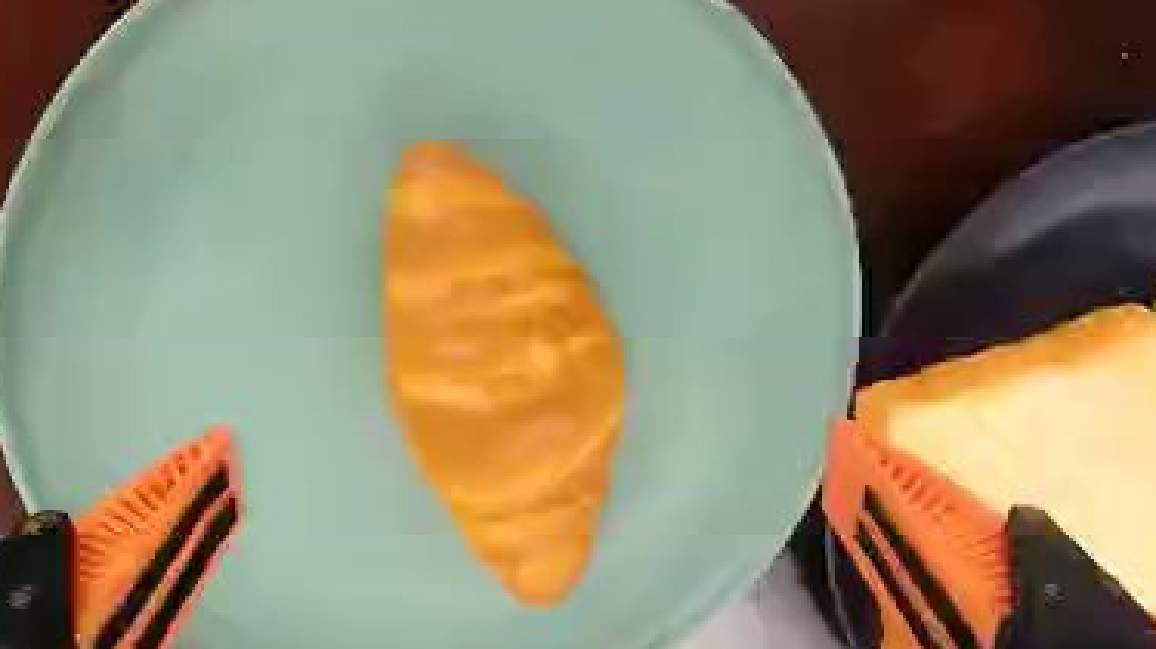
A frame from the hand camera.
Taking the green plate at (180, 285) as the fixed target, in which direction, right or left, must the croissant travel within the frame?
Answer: left
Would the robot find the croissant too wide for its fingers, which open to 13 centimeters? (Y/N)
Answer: N.
